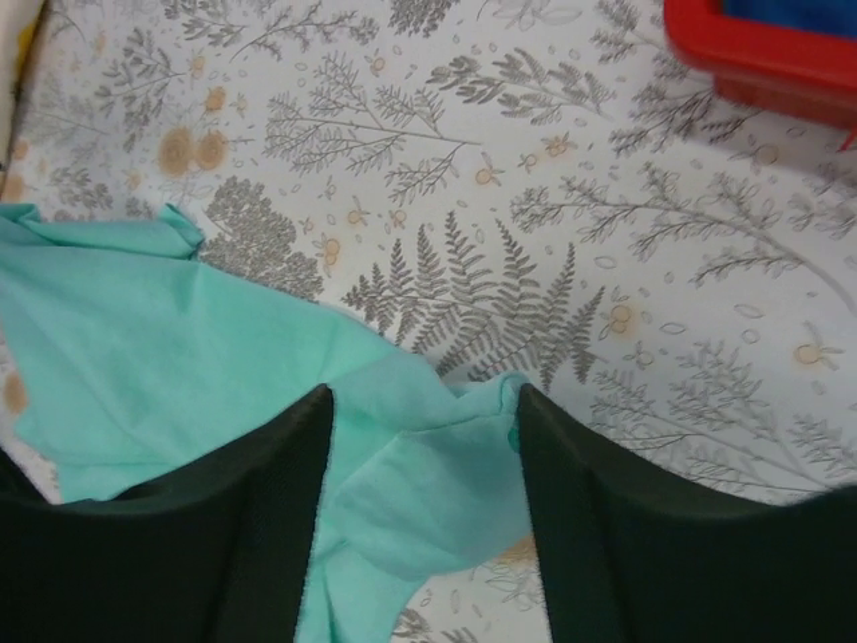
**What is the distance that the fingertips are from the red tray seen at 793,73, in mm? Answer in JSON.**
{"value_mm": 152}

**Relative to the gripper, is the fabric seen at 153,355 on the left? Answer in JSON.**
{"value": true}

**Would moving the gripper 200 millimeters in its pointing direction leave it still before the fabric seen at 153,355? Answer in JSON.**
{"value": false}

